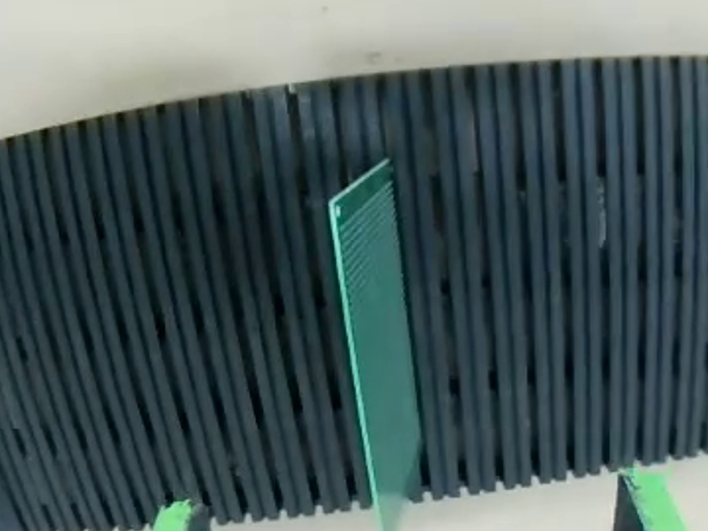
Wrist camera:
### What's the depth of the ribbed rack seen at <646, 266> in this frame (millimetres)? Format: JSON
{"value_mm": 268}

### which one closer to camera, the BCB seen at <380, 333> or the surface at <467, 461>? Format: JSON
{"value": "BCB seen at <380, 333>"}

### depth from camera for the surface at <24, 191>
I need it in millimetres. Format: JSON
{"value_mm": 259}

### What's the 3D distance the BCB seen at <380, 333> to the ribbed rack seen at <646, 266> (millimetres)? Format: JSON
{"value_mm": 114}

